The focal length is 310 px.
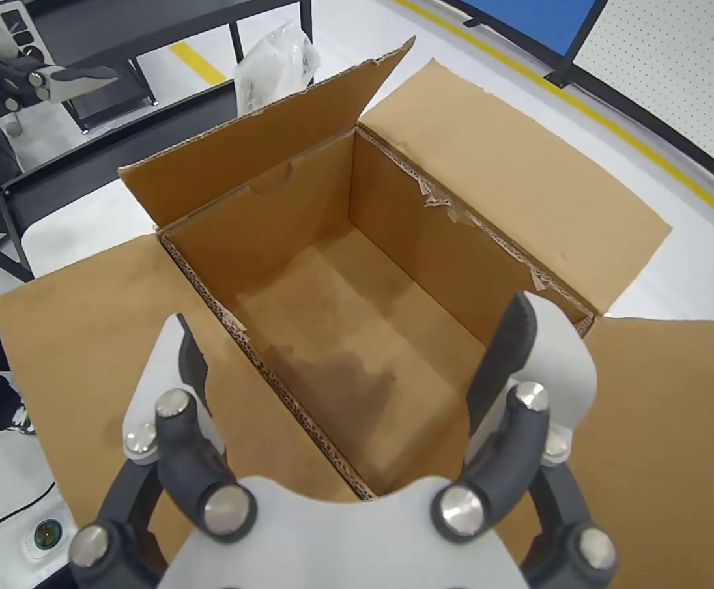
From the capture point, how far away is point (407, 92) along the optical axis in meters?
0.333

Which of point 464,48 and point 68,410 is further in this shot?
point 464,48

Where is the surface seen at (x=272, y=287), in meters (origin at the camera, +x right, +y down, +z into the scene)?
(-0.112, -0.005, 0.411)

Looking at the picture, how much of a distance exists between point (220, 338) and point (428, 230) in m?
0.235

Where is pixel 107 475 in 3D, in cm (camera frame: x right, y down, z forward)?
(-13.5, 9.9, 16.7)

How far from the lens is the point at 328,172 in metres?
0.354

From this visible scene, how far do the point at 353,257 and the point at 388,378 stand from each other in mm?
167

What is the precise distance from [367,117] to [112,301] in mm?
289

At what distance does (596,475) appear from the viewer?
0.173m

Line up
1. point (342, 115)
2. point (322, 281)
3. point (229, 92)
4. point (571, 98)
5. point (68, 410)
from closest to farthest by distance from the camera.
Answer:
point (68, 410), point (342, 115), point (322, 281), point (229, 92), point (571, 98)

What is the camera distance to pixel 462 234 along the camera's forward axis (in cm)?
30.9

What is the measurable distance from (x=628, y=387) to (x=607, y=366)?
0.023 meters

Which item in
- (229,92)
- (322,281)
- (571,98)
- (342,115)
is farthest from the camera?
(571,98)

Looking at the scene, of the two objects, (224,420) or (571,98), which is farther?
(571,98)

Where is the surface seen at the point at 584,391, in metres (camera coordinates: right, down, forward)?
(0.057, 0.025, 0.077)

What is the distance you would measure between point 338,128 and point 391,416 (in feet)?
1.025

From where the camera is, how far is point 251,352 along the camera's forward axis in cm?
22.7

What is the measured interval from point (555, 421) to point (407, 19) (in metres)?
2.601

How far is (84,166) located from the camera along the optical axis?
0.726m

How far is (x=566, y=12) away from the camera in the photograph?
5.007 feet

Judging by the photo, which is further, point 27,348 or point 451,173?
point 451,173

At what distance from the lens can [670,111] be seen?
1510 mm

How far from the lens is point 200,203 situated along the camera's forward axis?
269 millimetres
